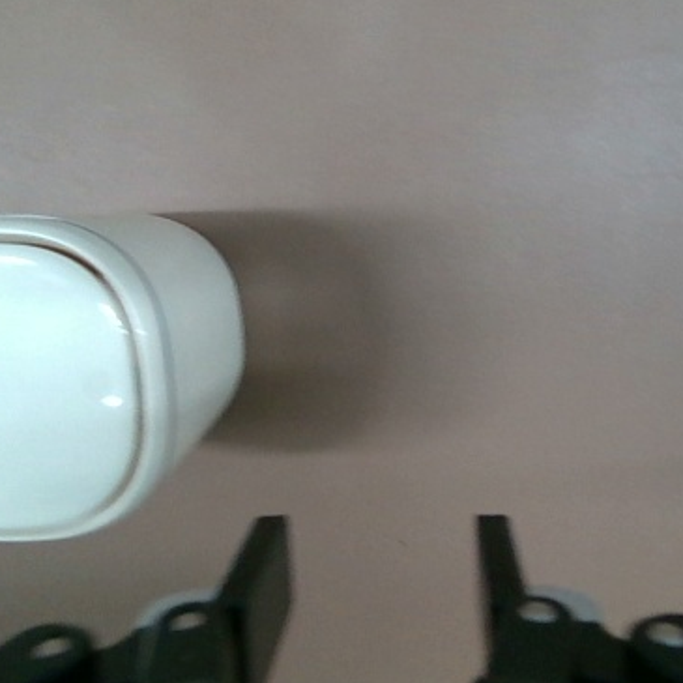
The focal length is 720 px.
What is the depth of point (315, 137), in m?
0.394
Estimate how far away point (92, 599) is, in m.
0.442
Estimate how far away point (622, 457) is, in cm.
41.2
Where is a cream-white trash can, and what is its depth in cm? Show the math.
Location: (32, 365)
Opposite edges: (37, 217), (37, 539)
Size in pixels = 539 - 217 = 322 px
Actual size ≈ 13.2 cm
Distance from the camera = focal length · actual size / size in pixels = 720 · 13.2 / 322 = 29.5 cm
